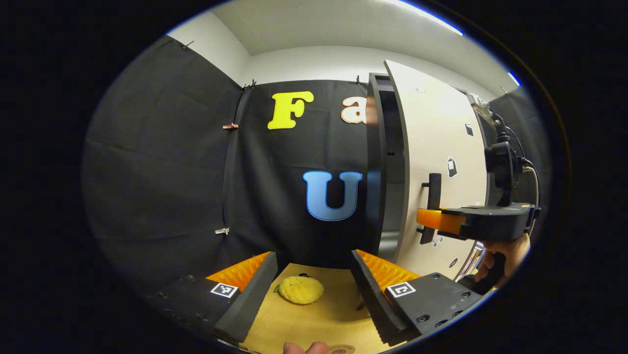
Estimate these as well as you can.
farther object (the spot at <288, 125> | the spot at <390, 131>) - the spot at <288, 125>
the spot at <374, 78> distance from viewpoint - 363 millimeters
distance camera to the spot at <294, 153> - 864 millimeters
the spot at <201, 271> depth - 552 millimeters
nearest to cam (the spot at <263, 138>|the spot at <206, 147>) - the spot at <206, 147>
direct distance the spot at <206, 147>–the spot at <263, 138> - 352 millimeters
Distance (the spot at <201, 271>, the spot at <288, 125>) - 1090 millimeters
